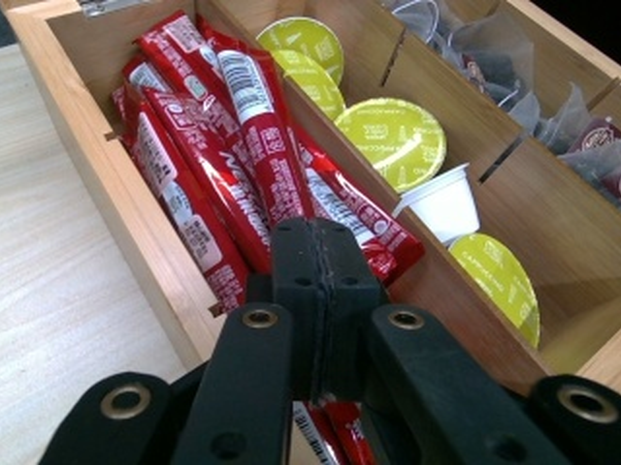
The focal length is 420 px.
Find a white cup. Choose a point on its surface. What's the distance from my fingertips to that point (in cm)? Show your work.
Where the fingertips would meet: at (307, 260), depth: about 11.4 cm
White cup: at (439, 200), depth: about 17.0 cm
Ahead = object depth - fingertip depth = 17.0 - 11.4 = 5.6 cm
Right of the fingertips: about 5.8 cm
Down from the fingertips: about -2.1 cm
Total distance = sqrt(ahead^2 + right^2 + down^2) = sqrt(5.6^2 + 5.8^2 + (-2.1)^2) = 8.3 cm
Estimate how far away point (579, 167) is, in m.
0.18
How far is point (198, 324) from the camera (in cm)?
11.2
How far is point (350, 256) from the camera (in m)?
0.09
